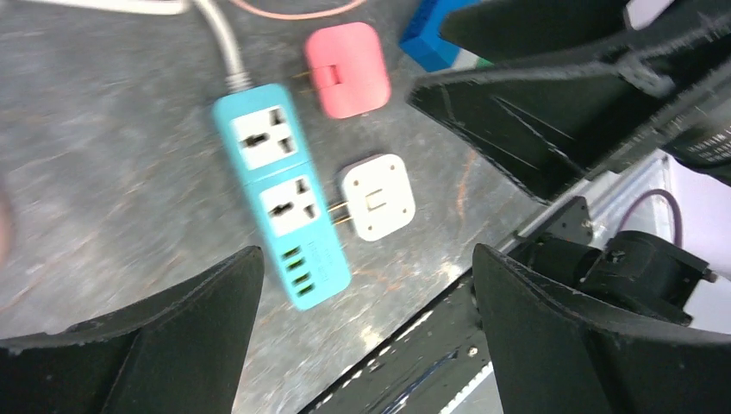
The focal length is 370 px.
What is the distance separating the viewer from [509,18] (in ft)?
0.656

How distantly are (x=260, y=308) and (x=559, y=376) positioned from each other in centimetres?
24.9

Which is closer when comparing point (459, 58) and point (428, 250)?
point (459, 58)

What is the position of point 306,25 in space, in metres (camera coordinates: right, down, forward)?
(-0.048, -0.135, 0.274)

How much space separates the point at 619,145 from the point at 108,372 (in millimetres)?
164

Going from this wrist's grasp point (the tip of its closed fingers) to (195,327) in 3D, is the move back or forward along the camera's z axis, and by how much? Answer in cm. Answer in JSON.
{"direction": "back", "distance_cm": 5.8}

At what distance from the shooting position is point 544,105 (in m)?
0.149

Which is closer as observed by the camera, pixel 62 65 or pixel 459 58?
pixel 62 65

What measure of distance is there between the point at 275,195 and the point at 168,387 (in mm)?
180

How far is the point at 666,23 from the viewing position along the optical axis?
0.380 ft

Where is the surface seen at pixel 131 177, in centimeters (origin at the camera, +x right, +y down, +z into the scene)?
(-15.3, -2.0, 23.6)

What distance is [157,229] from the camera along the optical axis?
0.248 metres

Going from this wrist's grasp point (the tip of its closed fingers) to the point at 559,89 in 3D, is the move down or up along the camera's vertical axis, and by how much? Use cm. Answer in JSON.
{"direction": "up", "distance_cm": 6.4}

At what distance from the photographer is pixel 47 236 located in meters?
0.220

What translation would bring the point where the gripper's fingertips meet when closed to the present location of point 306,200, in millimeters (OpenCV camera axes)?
(-44, -24, 114)

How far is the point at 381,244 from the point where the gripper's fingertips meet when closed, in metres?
0.187

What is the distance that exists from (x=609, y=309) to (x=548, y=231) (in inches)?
14.92

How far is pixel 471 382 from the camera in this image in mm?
418

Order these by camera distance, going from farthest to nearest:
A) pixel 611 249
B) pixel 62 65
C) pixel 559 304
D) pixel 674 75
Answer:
pixel 611 249, pixel 62 65, pixel 674 75, pixel 559 304

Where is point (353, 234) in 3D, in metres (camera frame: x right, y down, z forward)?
(-0.016, 0.022, 0.320)

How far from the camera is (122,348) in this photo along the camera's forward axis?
65 millimetres

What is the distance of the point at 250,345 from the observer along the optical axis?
11.47 inches

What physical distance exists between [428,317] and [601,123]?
0.273m

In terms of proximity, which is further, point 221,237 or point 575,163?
point 221,237

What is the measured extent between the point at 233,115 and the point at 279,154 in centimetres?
3.8

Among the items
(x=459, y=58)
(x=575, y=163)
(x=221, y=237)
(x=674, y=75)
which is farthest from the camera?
(x=459, y=58)

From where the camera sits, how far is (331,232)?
10.87 inches
